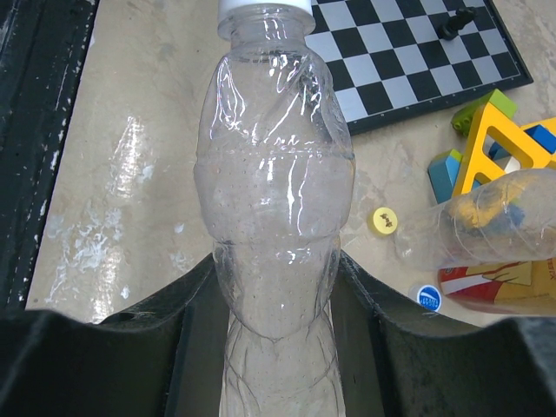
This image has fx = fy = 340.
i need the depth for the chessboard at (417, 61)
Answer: I'd say 0.402 m.
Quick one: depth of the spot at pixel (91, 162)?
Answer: Close to 0.302 m.
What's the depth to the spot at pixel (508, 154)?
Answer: Around 0.386 m.
